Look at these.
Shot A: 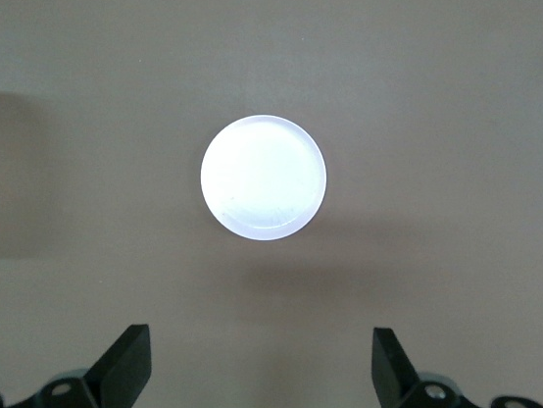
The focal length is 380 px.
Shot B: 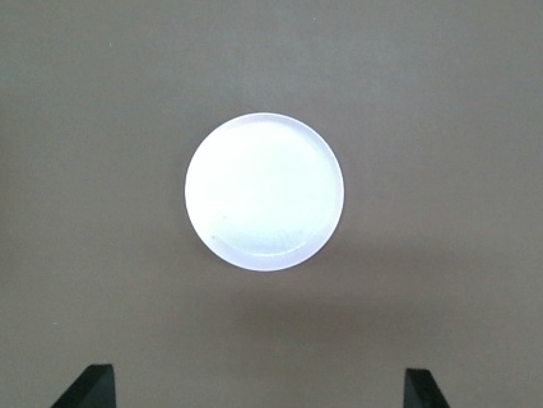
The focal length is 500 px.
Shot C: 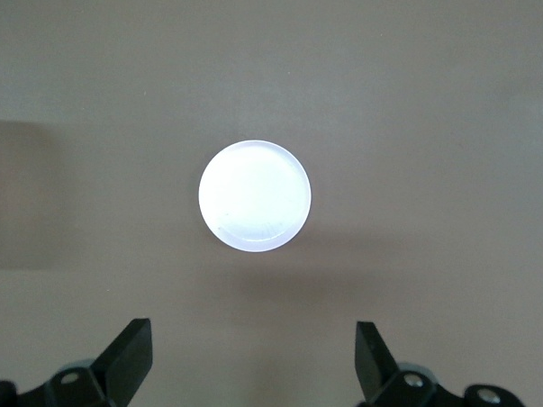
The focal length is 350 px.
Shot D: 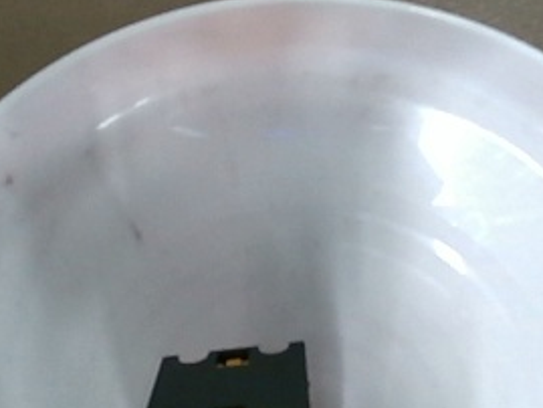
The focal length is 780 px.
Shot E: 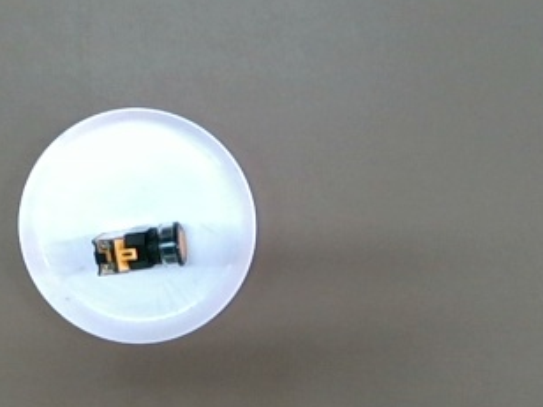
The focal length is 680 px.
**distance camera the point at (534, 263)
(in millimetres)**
571 millimeters.

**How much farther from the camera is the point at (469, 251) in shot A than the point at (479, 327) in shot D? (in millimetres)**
409 millimeters.

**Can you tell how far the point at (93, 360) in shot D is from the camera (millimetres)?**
167 millimeters.

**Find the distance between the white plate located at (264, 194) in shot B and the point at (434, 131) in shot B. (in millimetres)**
212 millimeters.

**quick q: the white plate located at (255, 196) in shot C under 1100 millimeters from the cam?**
Yes.

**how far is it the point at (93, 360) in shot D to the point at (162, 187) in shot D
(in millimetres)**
40 millimeters.

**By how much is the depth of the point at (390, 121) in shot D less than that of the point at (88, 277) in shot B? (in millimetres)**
468 millimeters.

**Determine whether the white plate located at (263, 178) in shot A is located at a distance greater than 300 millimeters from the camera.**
Yes.

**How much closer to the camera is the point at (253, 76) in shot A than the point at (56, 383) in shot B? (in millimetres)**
92 millimeters.

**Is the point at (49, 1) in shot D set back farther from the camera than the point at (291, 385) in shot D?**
Yes.

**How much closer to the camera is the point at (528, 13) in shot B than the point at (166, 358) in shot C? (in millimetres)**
94 millimeters.

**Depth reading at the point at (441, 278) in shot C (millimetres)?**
593 millimeters.

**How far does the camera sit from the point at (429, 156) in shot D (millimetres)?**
155 millimeters.

